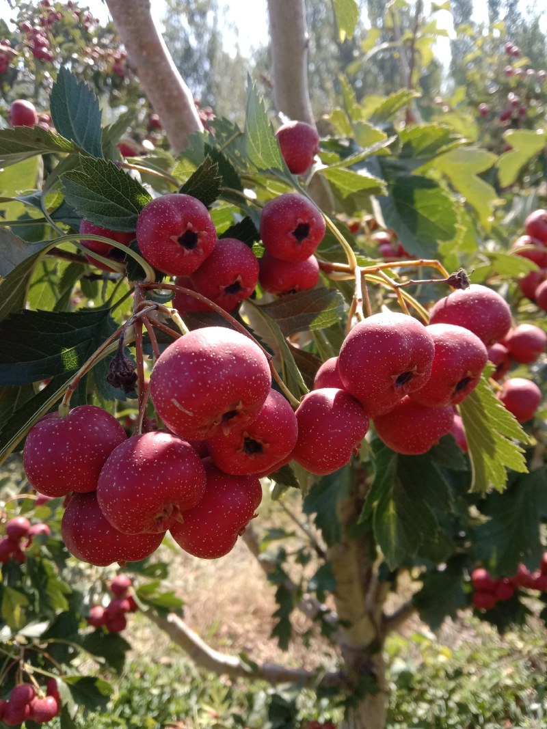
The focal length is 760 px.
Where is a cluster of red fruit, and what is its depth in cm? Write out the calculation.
Pixel: (115, 607)
Edges: (101, 627), (130, 578)
Size in pixels = √((130 - 101)² + (627 - 578)²) = 57 px
Real size ≈ 5.0 cm
Distance = focal length · real size / size in pixels = 760 · 5.0 / 57 = 66.7 cm
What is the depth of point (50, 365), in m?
0.269
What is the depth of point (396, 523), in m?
0.355
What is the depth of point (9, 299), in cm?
28.6
